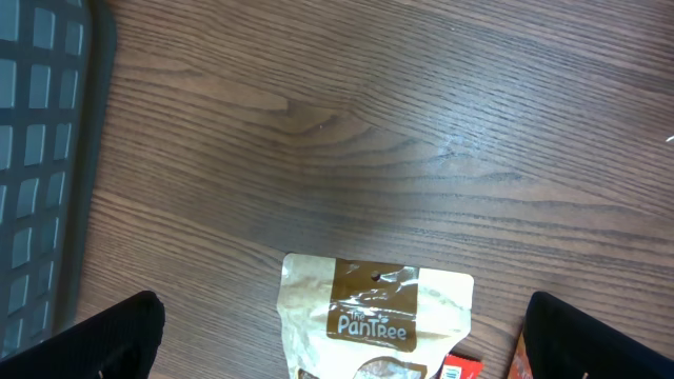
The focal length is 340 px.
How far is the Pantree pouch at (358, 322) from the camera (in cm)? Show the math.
Physical size ≈ 15.3 cm
Edges: (280, 314), (466, 334)
Size in pixels = sqrt((466 - 280)^2 + (334 - 314)^2) = 187 px
Distance = focal length * physical size / size in pixels = 340 * 15.3 / 187 = 27.8 cm
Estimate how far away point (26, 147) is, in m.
0.21
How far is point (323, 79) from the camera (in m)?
0.26
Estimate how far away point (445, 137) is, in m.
0.26
